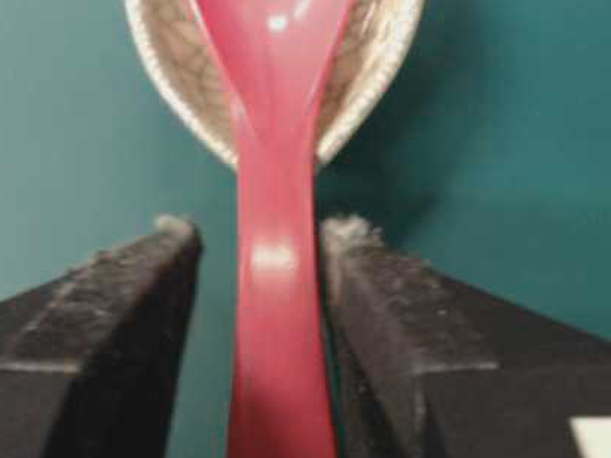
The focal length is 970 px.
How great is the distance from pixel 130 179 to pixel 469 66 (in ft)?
0.260

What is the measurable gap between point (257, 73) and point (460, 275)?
5.6 cm

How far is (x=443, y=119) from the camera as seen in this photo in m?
0.210

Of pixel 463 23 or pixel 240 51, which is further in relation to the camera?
pixel 463 23

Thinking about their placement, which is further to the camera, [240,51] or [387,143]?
[387,143]

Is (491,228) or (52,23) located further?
(52,23)

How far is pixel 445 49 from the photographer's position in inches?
8.62

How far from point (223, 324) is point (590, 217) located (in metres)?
0.077

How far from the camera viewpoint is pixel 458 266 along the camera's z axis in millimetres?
193

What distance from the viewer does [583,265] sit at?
0.630 ft

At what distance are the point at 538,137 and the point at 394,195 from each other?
3.4 cm

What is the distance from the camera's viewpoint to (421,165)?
0.670ft

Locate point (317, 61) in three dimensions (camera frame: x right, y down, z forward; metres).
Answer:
(0.002, -0.031, 0.179)

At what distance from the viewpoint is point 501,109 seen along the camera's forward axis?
0.691 ft

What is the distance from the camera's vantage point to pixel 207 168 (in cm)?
20.6

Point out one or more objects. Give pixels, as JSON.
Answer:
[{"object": "spoon", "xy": [271, 52]}]

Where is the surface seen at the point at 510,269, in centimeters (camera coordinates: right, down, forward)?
(4.0, 0.8, 19.2)

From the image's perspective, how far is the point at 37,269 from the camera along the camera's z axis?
0.644ft
